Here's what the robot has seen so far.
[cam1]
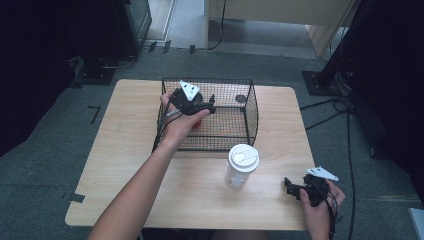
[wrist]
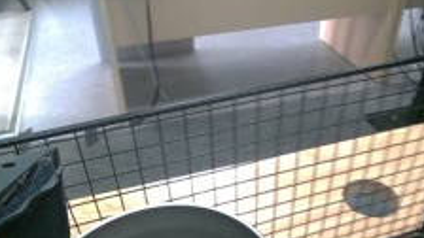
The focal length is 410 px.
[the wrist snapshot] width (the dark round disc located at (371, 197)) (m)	0.050
